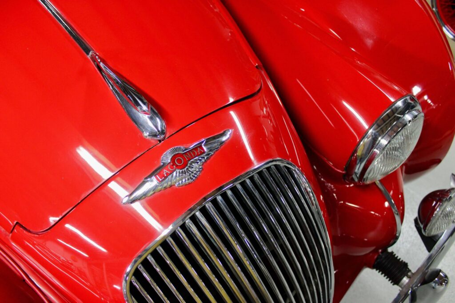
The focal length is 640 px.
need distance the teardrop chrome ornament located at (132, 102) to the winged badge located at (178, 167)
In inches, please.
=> 5.1 in
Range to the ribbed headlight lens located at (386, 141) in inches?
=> 44.5 in
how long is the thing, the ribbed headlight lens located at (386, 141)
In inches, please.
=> 7.2 in
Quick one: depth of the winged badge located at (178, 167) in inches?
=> 39.7 in
